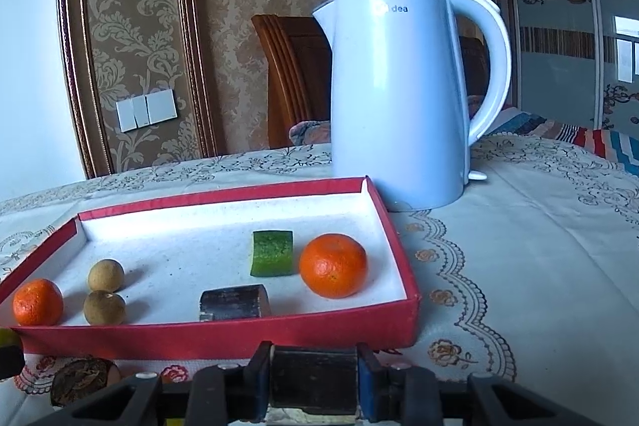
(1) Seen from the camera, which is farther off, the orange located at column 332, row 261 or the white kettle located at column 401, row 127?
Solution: In this photo, of the orange located at column 332, row 261 and the white kettle located at column 401, row 127, the more distant one is the white kettle.
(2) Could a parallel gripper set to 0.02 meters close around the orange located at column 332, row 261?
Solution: No
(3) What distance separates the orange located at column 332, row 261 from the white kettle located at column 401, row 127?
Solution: In the real scene, the orange located at column 332, row 261 and the white kettle located at column 401, row 127 are separated by 18.0 centimeters, point to point.
